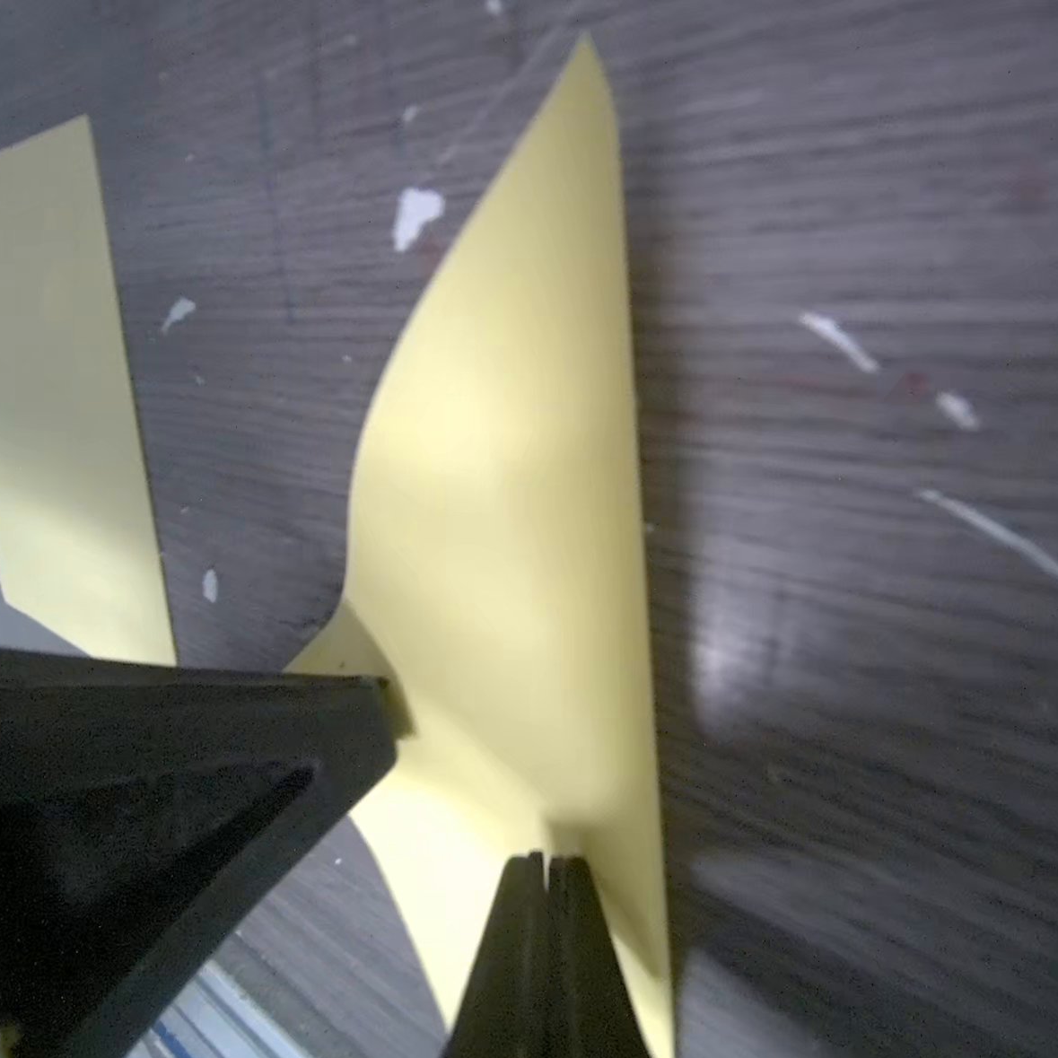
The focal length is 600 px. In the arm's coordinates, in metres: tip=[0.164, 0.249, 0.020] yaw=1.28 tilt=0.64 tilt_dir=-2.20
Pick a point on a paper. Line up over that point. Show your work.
Paper: pixel (520, 467)
Going straight down, the gripper lands at: (597, 850)
Gap right in the image ≈ -0.009 m
Gap up in the image ≈ 0.061 m
Image right, in the arm's axes = (cos(yaw), sin(yaw)) = (cos(1.28), sin(1.28)) = (0.287, 0.958)
Image up, in the arm's axes = (-sin(yaw), cos(yaw)) = (-0.958, 0.287)
Move = gap right × image right + gap up × image up = -0.009 × (0.287, 0.958) + 0.061 × (-0.958, 0.287) = (-0.061, 0.009) m
New position = tip + move = (0.164, 0.249) + (-0.061, 0.009) = (0.103, 0.258) m
Distance to move = √((-0.061)² + 0.009²) = 0.062 m
Already lined up (within 0.02 m)? 0.062 ≥ 0.02, so no
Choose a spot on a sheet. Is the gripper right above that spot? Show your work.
Sheet: pixel (35, 374)
Going straight down, the gripper lands at: (597, 850)
Gap right in the image ≈ -0.200 m
Gap up in the image ≈ 0.072 m
Image right, in the arm's axes = (cos(yaw), sin(yaw)) = (cos(1.28), sin(1.28)) = (0.287, 0.958)
Image up, in the arm's axes = (-sin(yaw), cos(yaw)) = (-0.958, 0.287)
Move = gap right × image right + gap up × image up = -0.200 × (0.287, 0.958) + 0.072 × (-0.958, 0.287) = (-0.126, -0.171) m
New position = tip + move = (0.164, 0.249) + (-0.126, -0.171) = (0.038, 0.078) m
Distance to move = √((-0.126)² + (-0.171)²) = 0.212 m
Lined up (within 0.02 m)? 0.212 ≥ 0.02, so no
